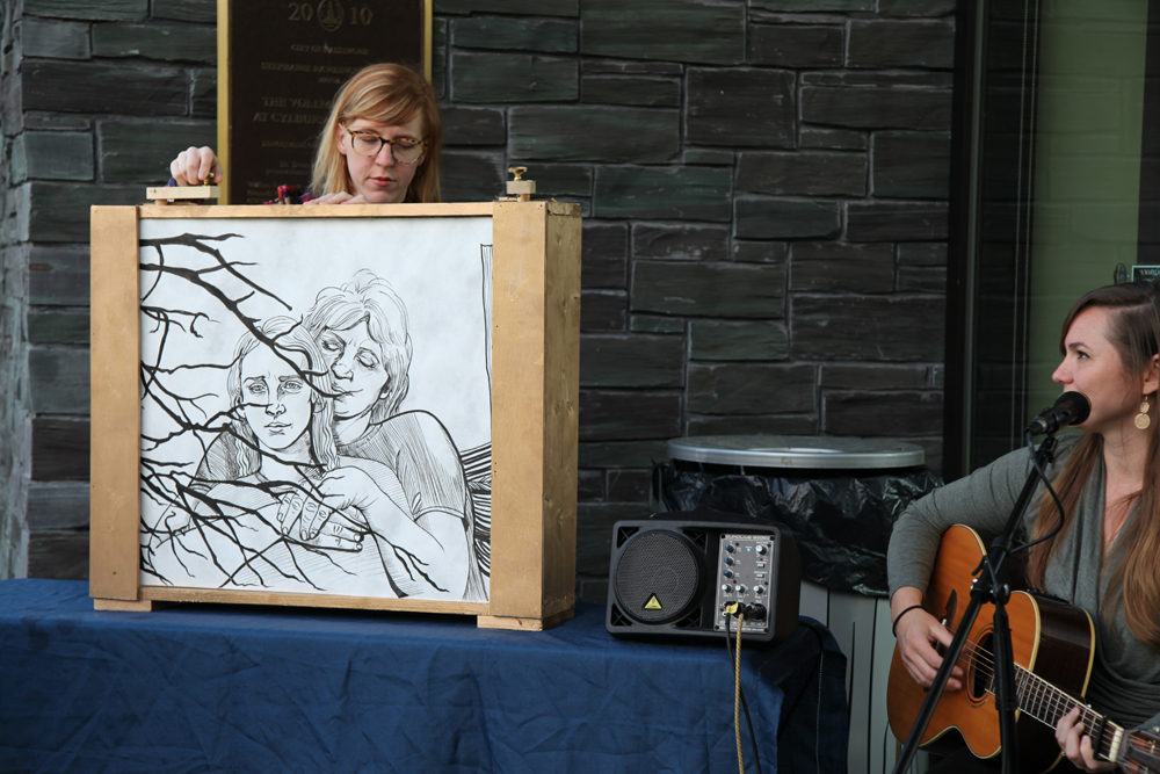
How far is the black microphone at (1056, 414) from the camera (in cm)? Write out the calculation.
Opposite edges: (1025, 430), (1090, 406)
True size across the line of sight ≈ 10.8 cm
Apparent size = √((1090 − 1025)² + (430 − 406)²) = 69 px
Focal length ≈ 2920 px
Depth = focal length × true size ÷ apparent size = 2920 × 10.8 ÷ 69 = 457.0 cm
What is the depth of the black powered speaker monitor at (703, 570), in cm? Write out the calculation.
Opposite edges: (608, 573), (800, 583)
True size across the line of sight ≈ 30.4 cm
Apparent size = √((800 − 608)² + (583 − 573)²) = 192 px
Depth = focal length × true size ÷ apparent size = 2920 × 30.4 ÷ 192 = 462.3 cm
